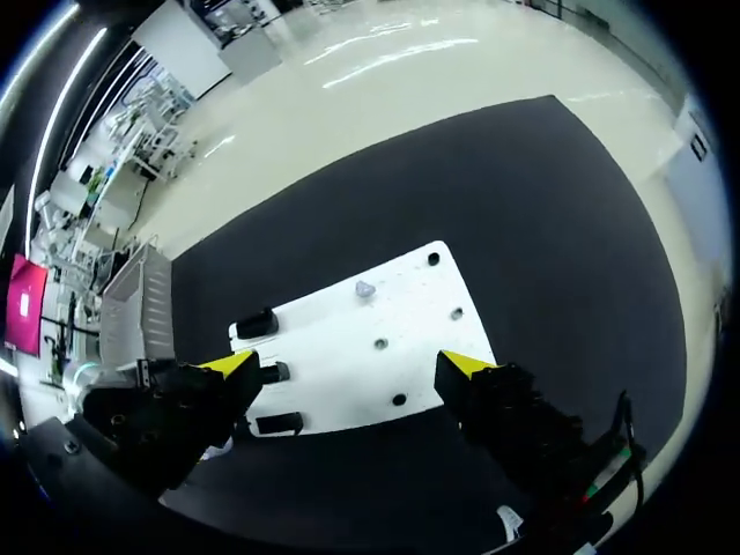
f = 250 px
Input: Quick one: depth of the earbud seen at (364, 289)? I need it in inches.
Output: 9.0 inches
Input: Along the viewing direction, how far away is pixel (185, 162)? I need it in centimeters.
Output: 229.7 centimeters
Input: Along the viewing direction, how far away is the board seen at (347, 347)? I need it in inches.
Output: 9.7 inches
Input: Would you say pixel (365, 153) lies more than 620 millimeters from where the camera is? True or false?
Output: false
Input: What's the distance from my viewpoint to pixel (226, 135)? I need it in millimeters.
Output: 2107 millimeters
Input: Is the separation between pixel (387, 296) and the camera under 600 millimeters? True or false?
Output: true
